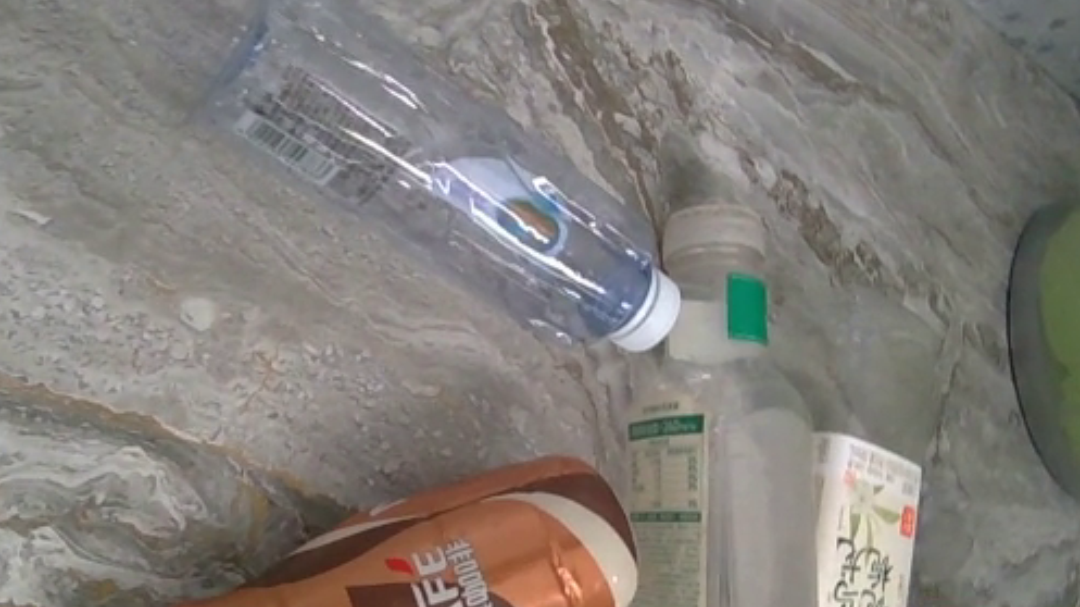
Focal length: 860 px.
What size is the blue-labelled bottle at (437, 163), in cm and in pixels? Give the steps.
Real span ≈ 17.7 cm
Opposite edges: (241, 40), (677, 314)
Apparent span = √((677 − 241)² + (314 − 40)²) = 515 px
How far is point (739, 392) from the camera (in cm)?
31.6
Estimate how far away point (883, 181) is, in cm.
48.3
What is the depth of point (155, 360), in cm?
25.4
